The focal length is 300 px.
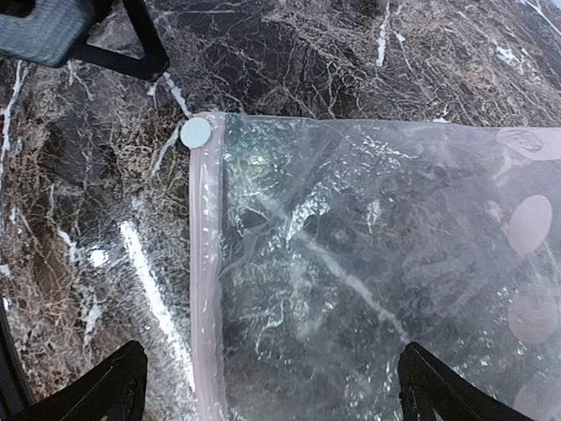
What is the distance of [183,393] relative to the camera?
0.446 ft

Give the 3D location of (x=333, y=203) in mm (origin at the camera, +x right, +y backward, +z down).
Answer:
(33, -159, -4)

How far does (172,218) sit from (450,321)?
16.6cm

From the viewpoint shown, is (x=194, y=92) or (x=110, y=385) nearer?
(x=110, y=385)

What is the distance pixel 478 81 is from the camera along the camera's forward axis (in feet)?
0.59

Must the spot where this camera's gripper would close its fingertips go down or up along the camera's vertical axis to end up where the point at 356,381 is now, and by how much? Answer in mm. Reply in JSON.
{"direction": "down", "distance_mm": 36}

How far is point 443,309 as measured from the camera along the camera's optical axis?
0.14m

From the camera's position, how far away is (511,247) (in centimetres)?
14.7

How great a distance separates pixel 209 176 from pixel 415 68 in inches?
6.35

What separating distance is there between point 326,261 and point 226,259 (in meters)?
0.05

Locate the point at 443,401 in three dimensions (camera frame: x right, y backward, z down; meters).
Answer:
(0.047, -0.062, 0.052)

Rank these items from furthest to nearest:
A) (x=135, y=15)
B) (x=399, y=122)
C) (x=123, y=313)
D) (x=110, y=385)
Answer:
(x=399, y=122)
(x=123, y=313)
(x=135, y=15)
(x=110, y=385)

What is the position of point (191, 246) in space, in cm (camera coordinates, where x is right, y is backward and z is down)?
(-4.3, -15.7, 1.9)

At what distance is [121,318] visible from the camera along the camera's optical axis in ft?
0.48

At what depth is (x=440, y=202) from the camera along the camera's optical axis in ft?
0.51

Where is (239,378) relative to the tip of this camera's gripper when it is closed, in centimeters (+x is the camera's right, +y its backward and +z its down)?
(-1.7, -4.4, 3.4)

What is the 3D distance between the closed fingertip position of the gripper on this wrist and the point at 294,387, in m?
0.06

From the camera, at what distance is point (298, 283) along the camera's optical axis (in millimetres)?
149

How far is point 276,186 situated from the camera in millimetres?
163

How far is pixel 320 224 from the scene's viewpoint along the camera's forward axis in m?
0.16

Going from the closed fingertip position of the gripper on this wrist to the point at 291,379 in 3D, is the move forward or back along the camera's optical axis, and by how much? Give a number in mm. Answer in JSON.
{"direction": "forward", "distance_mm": 43}

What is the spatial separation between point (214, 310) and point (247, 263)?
0.098ft

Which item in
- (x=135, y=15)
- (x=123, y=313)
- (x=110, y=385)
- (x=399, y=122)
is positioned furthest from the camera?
(x=399, y=122)

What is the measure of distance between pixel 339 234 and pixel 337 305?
3.7cm

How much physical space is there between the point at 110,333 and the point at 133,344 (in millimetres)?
78

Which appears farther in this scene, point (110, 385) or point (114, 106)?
point (114, 106)

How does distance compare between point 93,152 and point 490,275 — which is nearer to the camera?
point 490,275
